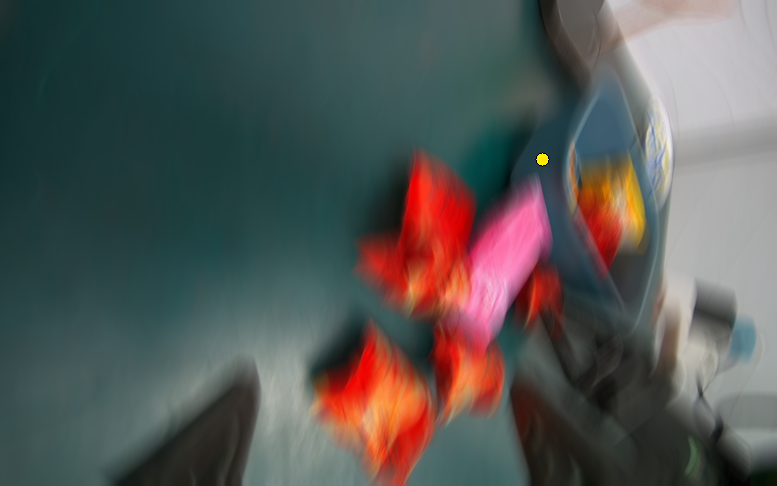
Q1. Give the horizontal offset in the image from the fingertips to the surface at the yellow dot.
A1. My estimate is 0.145 meters to the right.

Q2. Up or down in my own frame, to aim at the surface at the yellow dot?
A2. The gripper should go up.

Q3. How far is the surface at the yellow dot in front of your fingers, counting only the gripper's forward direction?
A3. Approx. 0.193 meters.

